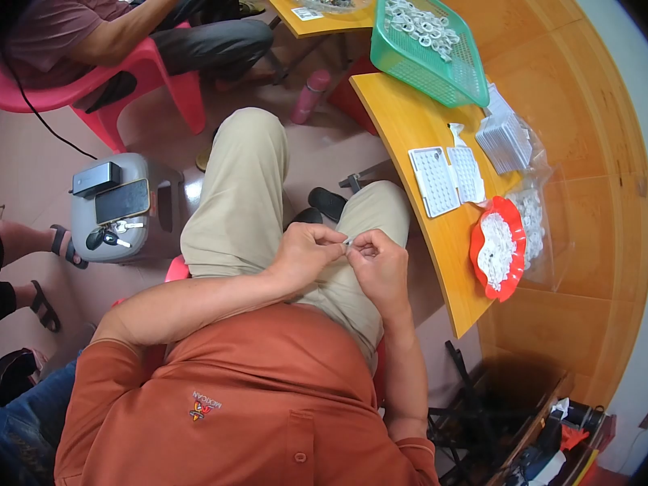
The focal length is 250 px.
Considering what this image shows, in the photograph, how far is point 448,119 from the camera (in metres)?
0.482

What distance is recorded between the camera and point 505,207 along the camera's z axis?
1.577ft

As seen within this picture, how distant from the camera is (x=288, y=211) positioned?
34.55 inches

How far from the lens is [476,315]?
0.498 meters

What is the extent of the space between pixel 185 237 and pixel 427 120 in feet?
1.669

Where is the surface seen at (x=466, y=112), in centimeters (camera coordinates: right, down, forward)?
(36.9, -34.1, 50.5)

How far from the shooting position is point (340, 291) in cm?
45.3

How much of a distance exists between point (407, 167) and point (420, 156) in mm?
37

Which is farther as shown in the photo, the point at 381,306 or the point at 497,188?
the point at 497,188

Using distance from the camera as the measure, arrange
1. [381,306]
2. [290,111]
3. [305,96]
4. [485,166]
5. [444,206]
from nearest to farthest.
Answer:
1. [381,306]
2. [444,206]
3. [485,166]
4. [305,96]
5. [290,111]

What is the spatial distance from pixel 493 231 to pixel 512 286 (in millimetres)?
144

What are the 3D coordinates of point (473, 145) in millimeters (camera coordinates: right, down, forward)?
(377, -247, 512)

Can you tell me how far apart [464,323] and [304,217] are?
623mm

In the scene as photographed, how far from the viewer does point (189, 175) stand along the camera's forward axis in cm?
75.3

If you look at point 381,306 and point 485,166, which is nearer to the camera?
point 381,306

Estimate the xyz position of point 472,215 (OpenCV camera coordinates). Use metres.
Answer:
(0.338, -0.065, 0.492)

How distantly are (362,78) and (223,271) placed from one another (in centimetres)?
43.1

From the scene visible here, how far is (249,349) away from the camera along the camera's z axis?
0.814 feet

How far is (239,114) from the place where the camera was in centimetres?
37.2

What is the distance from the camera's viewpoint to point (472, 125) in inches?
20.10

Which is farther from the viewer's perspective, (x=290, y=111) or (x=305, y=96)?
(x=290, y=111)

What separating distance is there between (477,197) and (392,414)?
48.8cm

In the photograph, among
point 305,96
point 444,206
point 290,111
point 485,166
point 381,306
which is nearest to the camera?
point 381,306
